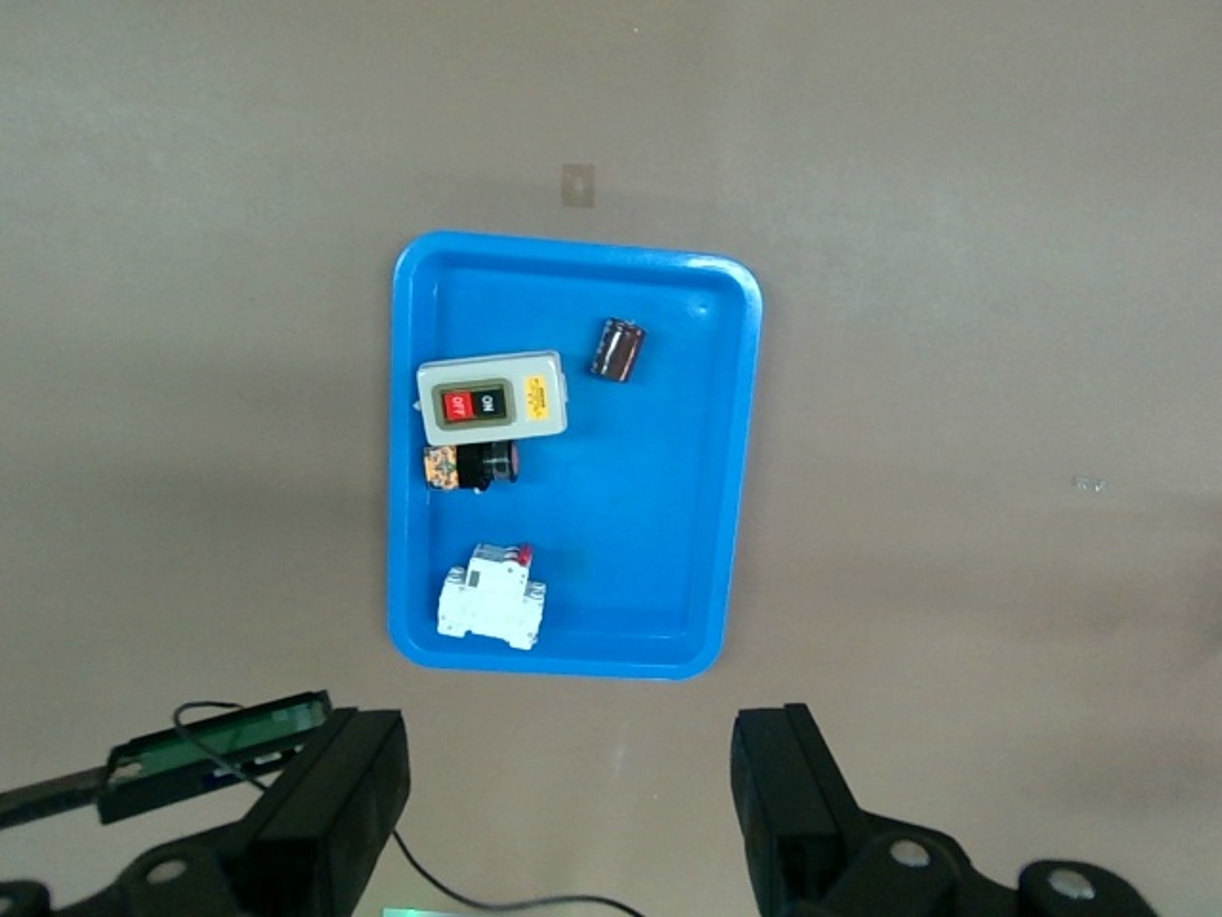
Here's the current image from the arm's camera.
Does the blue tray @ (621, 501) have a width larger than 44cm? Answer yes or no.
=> No
